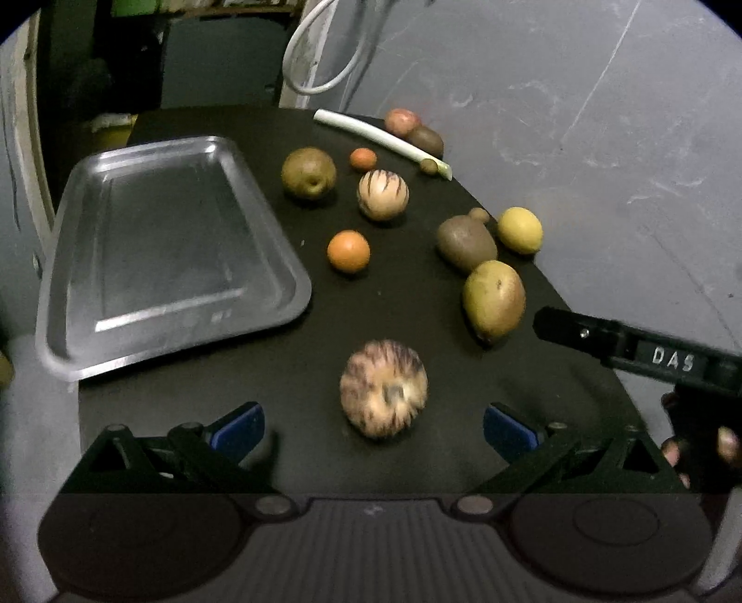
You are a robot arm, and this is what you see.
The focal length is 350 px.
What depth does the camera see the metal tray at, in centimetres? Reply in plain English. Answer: It's roughly 25.0cm from the lens.
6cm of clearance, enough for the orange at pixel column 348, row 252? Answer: yes
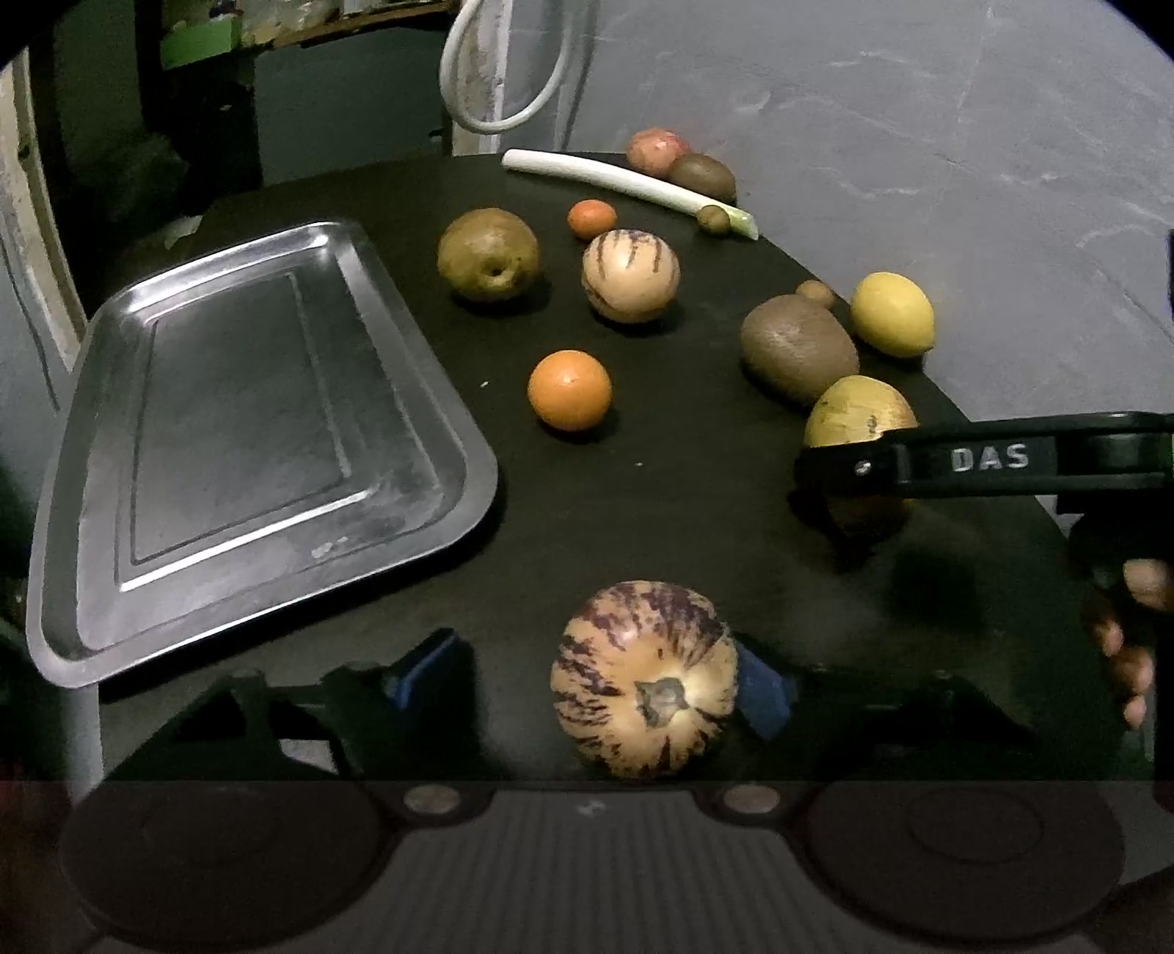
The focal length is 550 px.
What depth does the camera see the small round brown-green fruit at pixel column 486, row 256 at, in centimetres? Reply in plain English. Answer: It's roughly 25.5cm from the lens.
